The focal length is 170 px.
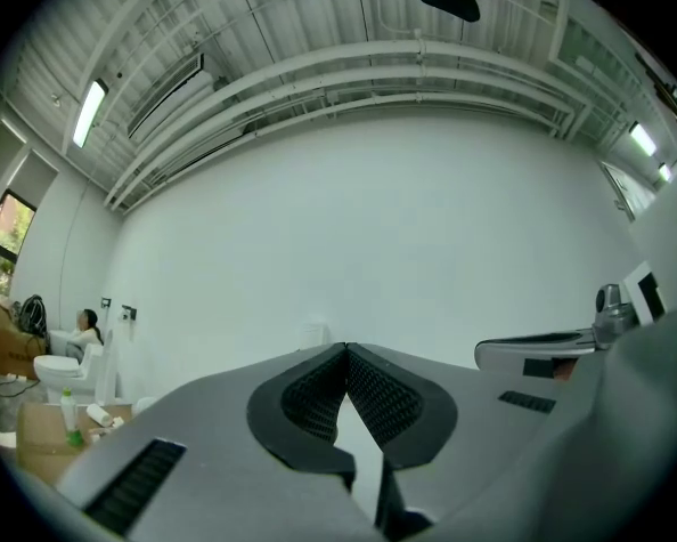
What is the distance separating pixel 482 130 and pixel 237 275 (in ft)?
6.628

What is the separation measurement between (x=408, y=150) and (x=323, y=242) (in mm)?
825

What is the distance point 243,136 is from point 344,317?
1772 mm

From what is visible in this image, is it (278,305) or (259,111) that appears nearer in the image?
(278,305)

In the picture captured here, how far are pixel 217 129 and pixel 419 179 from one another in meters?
1.864

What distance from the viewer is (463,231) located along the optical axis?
67.8cm

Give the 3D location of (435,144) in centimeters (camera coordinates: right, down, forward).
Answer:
(64.8, -83.9, 88.0)

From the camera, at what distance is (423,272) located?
0.663 m

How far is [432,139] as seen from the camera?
89.8 cm

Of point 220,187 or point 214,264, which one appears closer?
point 214,264

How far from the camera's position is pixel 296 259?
2.593 feet

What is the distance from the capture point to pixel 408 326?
0.611 m

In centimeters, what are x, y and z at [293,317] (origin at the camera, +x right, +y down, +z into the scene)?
(-19.0, 19.8, 70.8)

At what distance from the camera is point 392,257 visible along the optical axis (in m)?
0.699

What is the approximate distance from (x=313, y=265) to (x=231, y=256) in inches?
20.61

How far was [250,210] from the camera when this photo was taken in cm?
98.2

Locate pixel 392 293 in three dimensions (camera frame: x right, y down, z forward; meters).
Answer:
(0.211, 0.091, 0.653)

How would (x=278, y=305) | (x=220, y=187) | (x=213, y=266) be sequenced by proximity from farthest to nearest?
(x=220, y=187) > (x=213, y=266) > (x=278, y=305)

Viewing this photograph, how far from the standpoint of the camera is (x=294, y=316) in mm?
707

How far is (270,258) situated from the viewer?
83.0 cm

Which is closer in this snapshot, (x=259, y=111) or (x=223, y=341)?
(x=223, y=341)

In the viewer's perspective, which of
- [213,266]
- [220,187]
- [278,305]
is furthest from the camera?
[220,187]

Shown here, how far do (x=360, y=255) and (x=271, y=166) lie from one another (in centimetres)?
99.0
